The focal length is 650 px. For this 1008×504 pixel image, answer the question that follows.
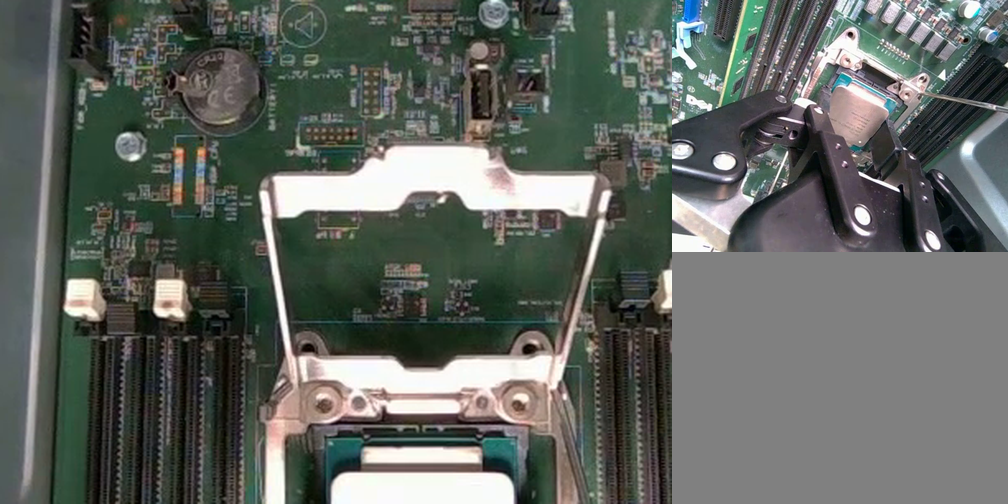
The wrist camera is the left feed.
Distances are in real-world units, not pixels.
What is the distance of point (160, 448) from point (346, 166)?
84 mm

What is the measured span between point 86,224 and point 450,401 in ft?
0.336

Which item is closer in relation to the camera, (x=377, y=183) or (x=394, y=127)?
(x=377, y=183)

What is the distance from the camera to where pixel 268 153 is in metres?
0.170

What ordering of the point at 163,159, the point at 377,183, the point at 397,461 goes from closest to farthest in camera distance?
the point at 377,183 → the point at 397,461 → the point at 163,159

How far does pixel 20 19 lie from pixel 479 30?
11.3 cm

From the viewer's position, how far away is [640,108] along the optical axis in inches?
6.44

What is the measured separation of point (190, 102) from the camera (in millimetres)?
167

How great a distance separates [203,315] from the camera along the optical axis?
0.151 metres

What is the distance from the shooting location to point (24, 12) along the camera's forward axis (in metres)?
0.159

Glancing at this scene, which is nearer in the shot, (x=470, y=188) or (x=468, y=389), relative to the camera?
(x=470, y=188)

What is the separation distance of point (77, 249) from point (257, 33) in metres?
0.073

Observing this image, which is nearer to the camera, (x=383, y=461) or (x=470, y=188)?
(x=470, y=188)

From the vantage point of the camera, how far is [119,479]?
0.161 meters

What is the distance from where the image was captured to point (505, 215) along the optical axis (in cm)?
16.3

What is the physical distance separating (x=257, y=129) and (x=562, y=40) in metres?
0.083

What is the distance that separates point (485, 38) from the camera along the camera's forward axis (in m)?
0.169

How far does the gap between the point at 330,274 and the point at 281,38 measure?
6.4 centimetres

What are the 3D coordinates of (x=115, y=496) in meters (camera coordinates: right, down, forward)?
(-0.053, 0.060, 0.161)

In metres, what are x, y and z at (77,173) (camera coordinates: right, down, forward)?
(-0.067, -0.020, 0.174)

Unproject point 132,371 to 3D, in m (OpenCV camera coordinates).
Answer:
(-0.050, 0.029, 0.163)

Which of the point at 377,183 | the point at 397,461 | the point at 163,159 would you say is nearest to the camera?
the point at 377,183

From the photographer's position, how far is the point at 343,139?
6.65 inches
